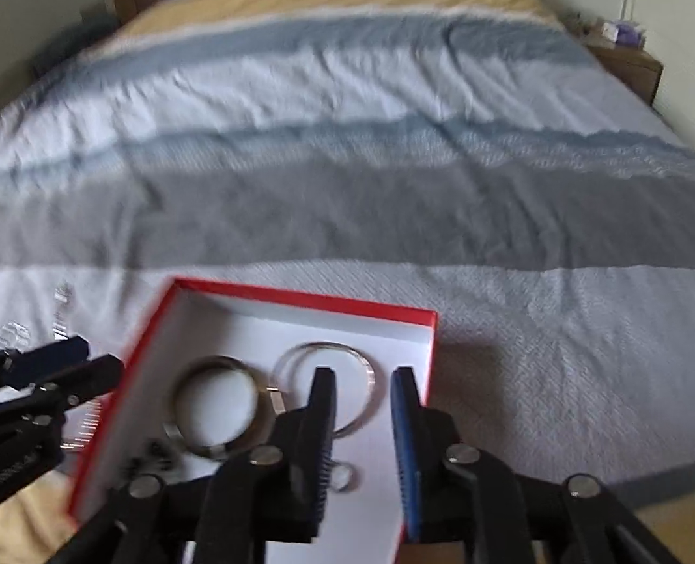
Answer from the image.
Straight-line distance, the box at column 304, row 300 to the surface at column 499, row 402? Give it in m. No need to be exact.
0.15 m
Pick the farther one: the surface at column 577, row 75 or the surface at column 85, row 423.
the surface at column 577, row 75
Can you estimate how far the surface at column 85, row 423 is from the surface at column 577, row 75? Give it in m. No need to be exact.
0.91 m
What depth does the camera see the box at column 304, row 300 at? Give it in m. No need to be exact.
0.27 m
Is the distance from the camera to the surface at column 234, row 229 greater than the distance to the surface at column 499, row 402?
yep
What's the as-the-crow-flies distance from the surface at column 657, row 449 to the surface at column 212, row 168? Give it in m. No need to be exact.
0.51 m
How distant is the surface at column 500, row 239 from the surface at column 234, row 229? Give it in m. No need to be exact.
0.24 m
